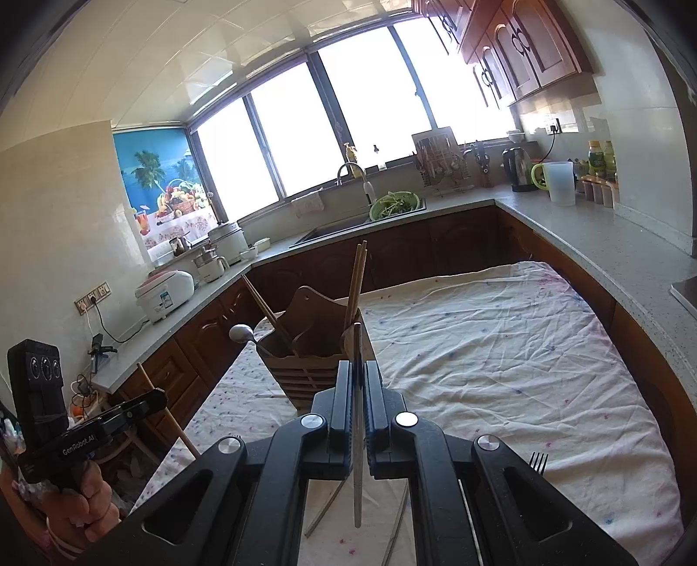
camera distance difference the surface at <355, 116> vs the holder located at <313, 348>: 50.7 inches.
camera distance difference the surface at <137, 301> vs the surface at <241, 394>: 23.4 inches.
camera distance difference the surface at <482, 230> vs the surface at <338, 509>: 36.5 inches.
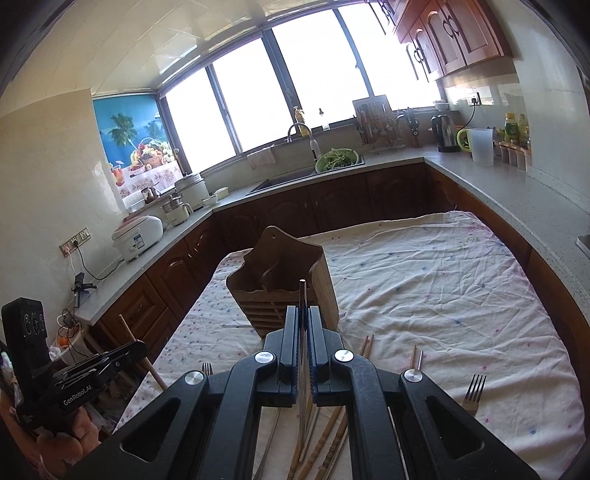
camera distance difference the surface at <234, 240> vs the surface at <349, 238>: 40.1 inches.
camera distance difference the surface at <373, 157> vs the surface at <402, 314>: 38.6 inches.
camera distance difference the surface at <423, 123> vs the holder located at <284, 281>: 35.1 inches.
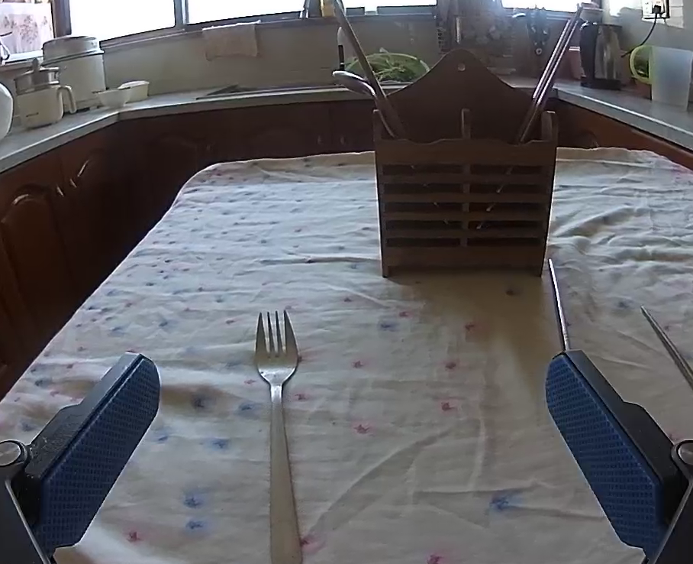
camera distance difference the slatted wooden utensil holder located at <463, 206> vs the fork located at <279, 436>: 4.8 inches.
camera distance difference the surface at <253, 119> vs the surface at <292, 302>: 38.6 inches.
